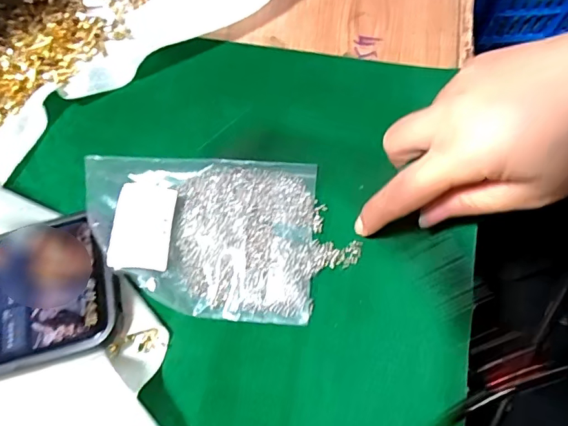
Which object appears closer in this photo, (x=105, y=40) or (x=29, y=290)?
(x=29, y=290)

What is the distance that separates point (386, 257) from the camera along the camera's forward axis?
266 millimetres

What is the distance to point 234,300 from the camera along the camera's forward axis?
262 millimetres

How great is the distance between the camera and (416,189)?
0.742 feet

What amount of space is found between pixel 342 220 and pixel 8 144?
0.218m

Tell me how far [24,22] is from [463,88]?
294 millimetres

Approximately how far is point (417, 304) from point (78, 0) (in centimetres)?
31.0

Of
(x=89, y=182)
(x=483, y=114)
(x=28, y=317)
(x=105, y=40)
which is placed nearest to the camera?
(x=483, y=114)

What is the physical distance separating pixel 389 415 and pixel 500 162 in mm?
135

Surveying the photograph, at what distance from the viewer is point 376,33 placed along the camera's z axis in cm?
32.4

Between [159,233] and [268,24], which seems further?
[268,24]

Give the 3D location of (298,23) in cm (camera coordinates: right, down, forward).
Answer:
(1.0, -13.1, 32.9)

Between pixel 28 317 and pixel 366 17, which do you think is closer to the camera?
pixel 28 317

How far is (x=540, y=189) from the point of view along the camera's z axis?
8.35 inches

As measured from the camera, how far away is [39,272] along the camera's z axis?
259mm

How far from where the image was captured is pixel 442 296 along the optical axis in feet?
0.841

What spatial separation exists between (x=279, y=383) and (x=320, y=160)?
0.131 metres

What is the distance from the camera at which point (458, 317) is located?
9.94 inches

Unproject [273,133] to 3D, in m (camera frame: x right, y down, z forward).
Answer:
(-0.006, -0.050, 0.303)

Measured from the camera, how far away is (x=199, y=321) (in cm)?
25.9

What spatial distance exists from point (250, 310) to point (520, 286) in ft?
0.576

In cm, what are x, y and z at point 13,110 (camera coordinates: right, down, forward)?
(-17.6, -6.7, 31.0)

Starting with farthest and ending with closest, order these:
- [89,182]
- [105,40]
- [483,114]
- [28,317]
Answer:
[105,40]
[89,182]
[28,317]
[483,114]
